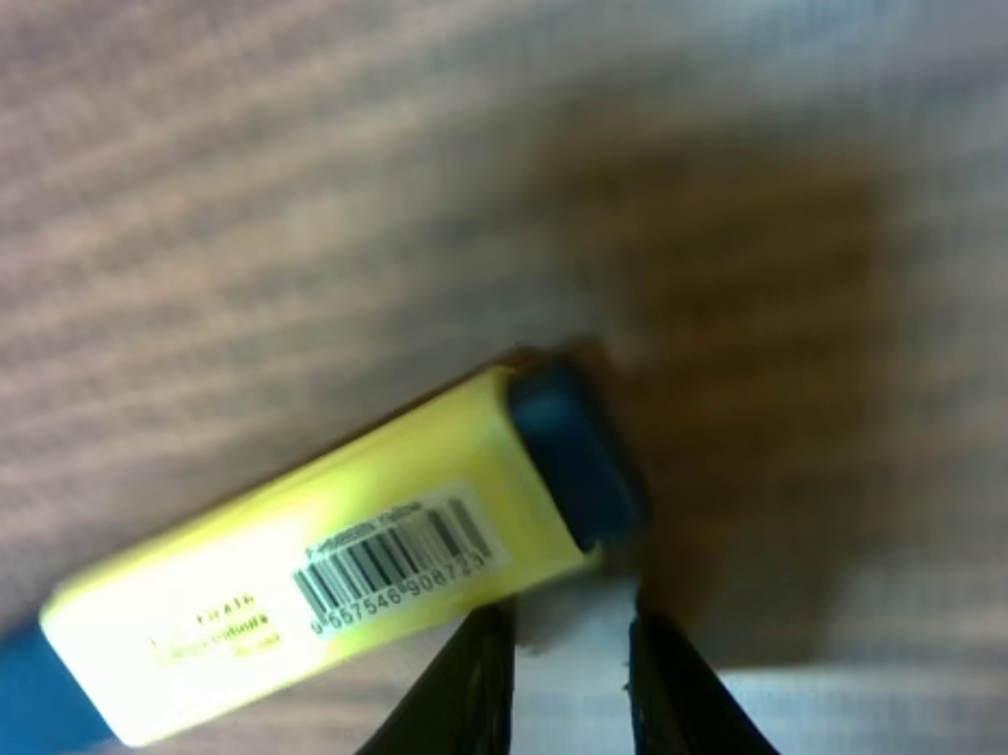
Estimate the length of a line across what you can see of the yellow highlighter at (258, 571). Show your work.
Actual span ≈ 2.6 cm
Edge pixels: (225, 505), (309, 674)
Apparent span = √((309 − 225)² + (674 − 505)²) = 189 px
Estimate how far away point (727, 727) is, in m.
0.062
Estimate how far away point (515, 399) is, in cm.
8.3
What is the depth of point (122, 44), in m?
0.089
